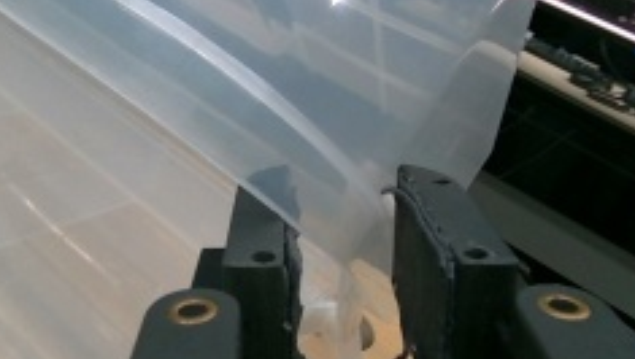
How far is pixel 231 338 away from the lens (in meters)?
0.064

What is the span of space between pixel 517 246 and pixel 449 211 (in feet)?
5.506

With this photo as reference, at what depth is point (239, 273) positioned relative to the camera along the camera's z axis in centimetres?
7.6

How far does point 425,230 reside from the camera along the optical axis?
0.280 feet

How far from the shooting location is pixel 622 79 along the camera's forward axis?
4.871ft

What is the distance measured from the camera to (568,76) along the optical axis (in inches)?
48.38

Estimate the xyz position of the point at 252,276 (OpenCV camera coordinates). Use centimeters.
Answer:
(-0.9, 1.3, 7.7)

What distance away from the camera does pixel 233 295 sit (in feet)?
0.252

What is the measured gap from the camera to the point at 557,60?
4.421 feet

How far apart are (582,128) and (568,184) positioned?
86.8 cm

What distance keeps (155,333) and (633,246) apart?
6.530ft

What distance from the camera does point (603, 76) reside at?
1377 mm

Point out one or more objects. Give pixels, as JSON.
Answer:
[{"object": "translucent lid", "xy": [171, 22]}]

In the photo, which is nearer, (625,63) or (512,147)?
(625,63)

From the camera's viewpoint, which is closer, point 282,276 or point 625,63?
point 282,276

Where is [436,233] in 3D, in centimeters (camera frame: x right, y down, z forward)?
(1.7, 0.8, 8.3)

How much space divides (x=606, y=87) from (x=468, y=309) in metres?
1.361
